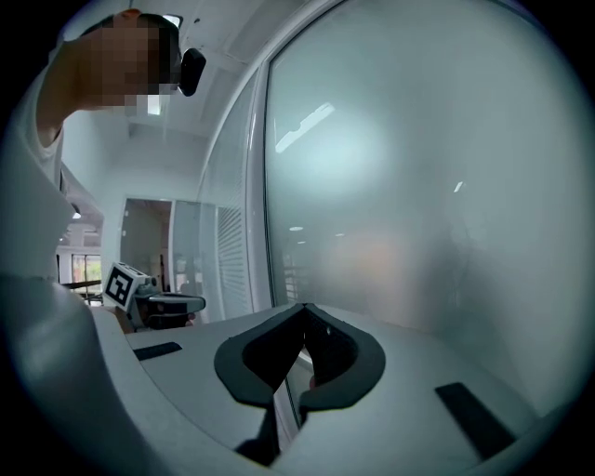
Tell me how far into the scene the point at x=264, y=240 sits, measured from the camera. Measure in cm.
I'd say 35 cm.

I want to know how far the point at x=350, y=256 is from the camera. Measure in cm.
That's 20 cm.

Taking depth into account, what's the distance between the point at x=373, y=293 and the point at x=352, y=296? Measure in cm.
I get 3 cm.

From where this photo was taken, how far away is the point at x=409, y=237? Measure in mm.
Roughly 144 mm.

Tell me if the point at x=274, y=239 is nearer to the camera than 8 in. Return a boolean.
False

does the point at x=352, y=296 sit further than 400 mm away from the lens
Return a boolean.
False

